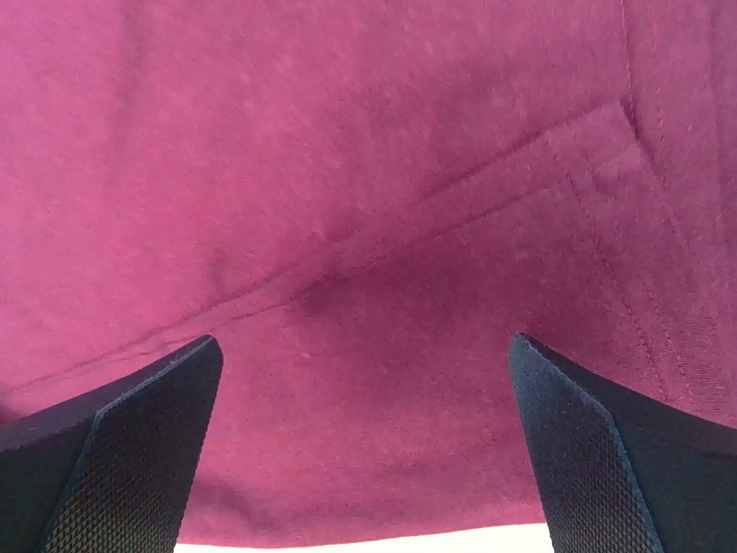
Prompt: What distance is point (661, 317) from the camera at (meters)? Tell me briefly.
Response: Seen from the camera, point (661, 317) lies at a depth of 0.145 m.

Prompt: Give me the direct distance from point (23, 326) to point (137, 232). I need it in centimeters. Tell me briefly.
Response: The segment joining point (23, 326) and point (137, 232) has a length of 9.2 cm.

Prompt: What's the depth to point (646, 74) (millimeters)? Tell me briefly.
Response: From the viewpoint of this photo, point (646, 74) is 128 mm away.

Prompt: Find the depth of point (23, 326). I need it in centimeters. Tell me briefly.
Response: The range from the camera to point (23, 326) is 23.7 cm.

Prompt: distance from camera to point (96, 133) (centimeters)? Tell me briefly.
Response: Point (96, 133) has a depth from the camera of 19.0 cm.

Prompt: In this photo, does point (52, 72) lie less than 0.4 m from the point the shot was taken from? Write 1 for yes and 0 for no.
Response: 1

